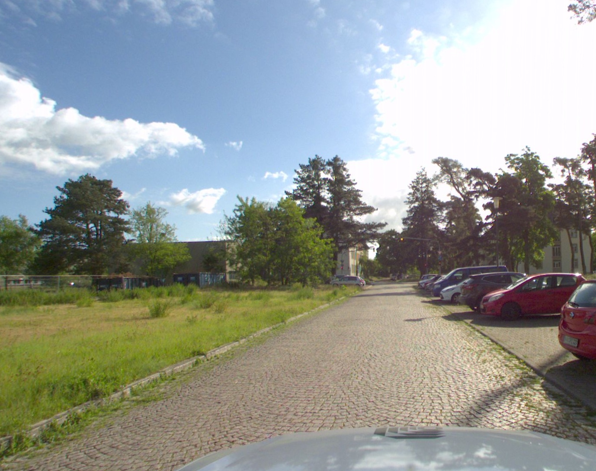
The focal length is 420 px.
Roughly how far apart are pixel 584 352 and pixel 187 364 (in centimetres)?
683

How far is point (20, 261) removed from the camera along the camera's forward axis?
8193 cm

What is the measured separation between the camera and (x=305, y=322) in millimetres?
15054

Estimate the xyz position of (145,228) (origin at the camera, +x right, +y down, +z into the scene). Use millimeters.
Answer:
(-23301, -862, 76459)

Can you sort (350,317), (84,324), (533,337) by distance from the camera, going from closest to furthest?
(533,337) → (350,317) → (84,324)

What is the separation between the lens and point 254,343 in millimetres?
10830

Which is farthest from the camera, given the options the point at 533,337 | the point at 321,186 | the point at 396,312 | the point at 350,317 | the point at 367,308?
the point at 321,186

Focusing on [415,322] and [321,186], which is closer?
[415,322]

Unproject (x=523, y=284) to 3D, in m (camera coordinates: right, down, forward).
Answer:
(7.35, 1.55, 12.34)

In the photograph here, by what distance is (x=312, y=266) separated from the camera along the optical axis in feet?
150

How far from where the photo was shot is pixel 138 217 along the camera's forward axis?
258 feet

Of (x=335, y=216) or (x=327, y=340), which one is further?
(x=335, y=216)

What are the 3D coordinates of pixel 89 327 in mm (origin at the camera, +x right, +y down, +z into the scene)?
(-6509, 3027, 15676)

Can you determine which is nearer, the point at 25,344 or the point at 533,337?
the point at 533,337

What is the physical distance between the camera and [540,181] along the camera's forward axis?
55853mm

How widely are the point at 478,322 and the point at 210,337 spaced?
312 inches

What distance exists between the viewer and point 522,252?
180 ft

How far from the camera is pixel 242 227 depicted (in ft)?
163

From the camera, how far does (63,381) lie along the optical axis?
21.2 ft

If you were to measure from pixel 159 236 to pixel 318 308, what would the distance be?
63.3m

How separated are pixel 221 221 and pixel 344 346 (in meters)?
42.3

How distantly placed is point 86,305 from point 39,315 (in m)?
3.14

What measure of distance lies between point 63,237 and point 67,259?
5.42 metres
